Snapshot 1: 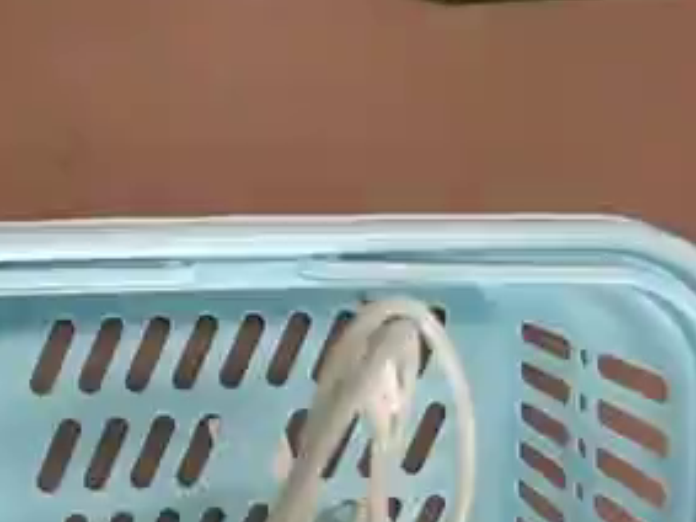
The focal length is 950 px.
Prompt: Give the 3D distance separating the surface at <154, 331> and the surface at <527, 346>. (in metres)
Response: Roughly 0.172 m

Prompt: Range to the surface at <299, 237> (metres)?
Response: Roughly 0.269 m

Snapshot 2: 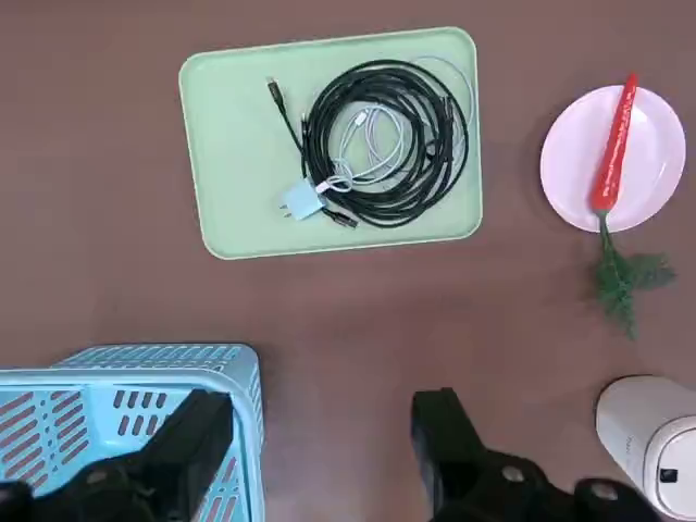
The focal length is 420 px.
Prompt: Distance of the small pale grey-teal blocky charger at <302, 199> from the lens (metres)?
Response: Roughly 0.560 m

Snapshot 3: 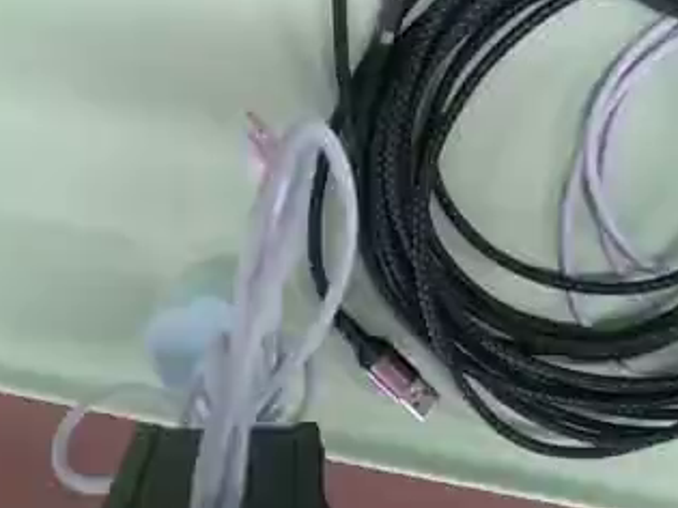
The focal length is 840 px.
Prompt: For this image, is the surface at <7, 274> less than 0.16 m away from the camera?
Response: Nope

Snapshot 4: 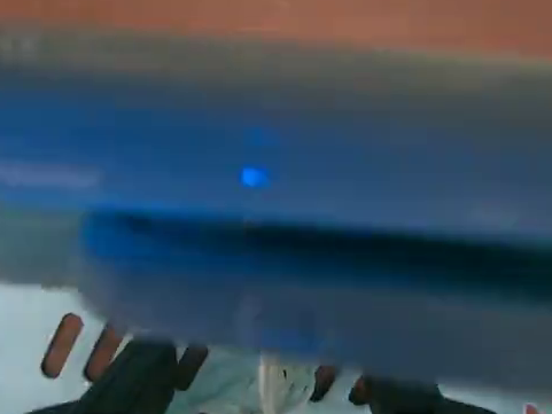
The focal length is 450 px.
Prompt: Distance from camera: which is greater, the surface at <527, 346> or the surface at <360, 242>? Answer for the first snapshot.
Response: The surface at <527, 346>

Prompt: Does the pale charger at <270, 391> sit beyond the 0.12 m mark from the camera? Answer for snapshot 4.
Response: Yep

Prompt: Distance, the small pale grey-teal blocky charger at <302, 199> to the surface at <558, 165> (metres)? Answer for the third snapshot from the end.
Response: Roughly 0.338 m

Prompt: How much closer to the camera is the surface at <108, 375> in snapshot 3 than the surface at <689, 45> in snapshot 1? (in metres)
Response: 0.149 m

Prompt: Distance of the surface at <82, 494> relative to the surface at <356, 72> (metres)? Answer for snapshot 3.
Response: Roughly 0.196 m

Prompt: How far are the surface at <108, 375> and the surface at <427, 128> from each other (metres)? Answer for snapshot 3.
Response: Roughly 0.151 m

